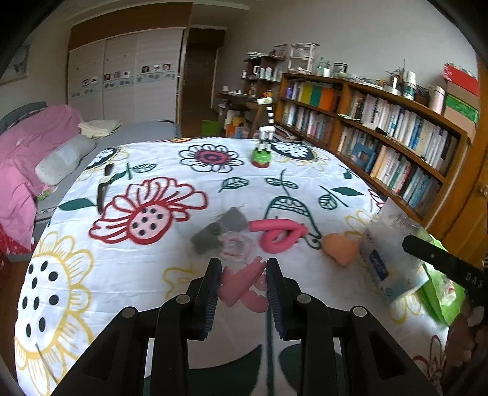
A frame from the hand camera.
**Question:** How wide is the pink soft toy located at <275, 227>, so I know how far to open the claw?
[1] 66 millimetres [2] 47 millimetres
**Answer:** [2]

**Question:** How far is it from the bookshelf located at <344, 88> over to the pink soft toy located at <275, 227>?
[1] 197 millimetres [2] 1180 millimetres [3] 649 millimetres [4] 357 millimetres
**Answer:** [2]

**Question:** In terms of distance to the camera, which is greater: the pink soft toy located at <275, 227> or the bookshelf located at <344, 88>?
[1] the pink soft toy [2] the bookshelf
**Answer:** [2]

